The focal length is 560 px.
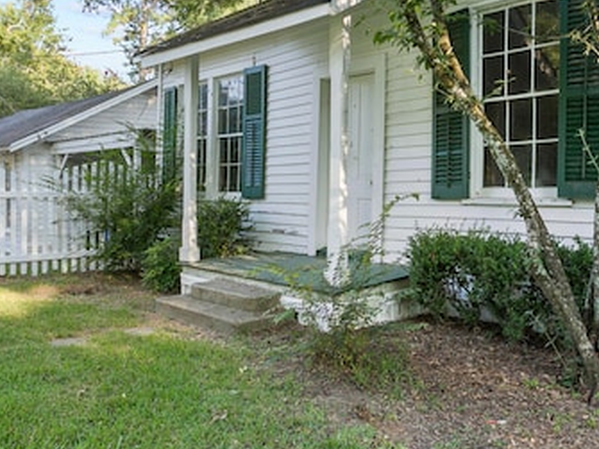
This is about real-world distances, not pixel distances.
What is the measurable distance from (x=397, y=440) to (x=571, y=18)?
3.74 meters

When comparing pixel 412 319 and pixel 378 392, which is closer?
pixel 378 392

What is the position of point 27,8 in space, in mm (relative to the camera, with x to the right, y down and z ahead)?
(-9790, -7832, 19955)

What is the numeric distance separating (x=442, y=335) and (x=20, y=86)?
1050 inches

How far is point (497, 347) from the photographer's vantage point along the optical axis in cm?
446

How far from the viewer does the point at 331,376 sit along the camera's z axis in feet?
12.7

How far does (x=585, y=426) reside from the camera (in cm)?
306

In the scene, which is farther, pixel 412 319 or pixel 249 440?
pixel 412 319

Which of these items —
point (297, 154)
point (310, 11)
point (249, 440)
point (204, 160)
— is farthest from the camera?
point (204, 160)

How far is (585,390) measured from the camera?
3.45m

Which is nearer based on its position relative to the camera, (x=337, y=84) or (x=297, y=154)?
(x=337, y=84)

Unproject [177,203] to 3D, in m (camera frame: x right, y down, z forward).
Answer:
(-1.73, -0.32, 8.00)

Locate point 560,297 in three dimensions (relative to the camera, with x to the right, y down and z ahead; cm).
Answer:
(156, 43, 332)

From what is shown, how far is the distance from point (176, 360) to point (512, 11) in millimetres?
4316

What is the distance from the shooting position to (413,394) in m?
3.57

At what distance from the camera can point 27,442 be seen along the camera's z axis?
2.81m

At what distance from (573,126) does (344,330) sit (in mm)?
2601

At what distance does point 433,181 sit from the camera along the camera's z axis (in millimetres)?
5666

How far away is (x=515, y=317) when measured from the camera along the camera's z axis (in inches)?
170

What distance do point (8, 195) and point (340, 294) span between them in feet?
19.7

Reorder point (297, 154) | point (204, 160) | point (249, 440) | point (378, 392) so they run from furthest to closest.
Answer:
point (204, 160), point (297, 154), point (378, 392), point (249, 440)

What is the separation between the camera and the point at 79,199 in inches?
321

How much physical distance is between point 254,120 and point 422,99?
2.78 metres
